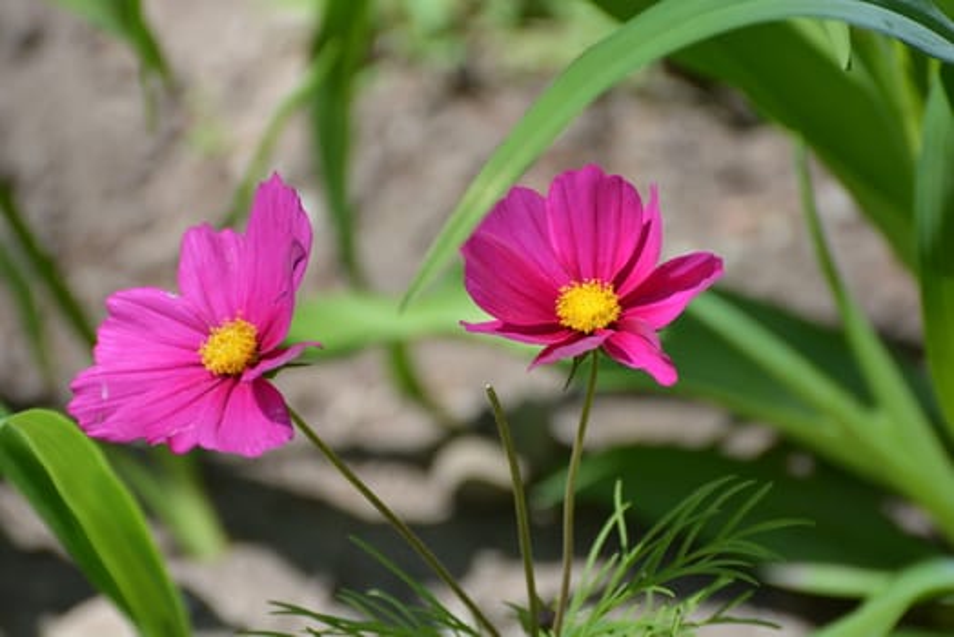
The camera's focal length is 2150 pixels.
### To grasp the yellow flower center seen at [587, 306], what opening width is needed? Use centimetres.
1.3

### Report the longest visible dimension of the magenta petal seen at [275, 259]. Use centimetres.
3.9

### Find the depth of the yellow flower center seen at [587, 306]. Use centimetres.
47.6

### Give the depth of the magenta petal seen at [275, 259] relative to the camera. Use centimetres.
48.3

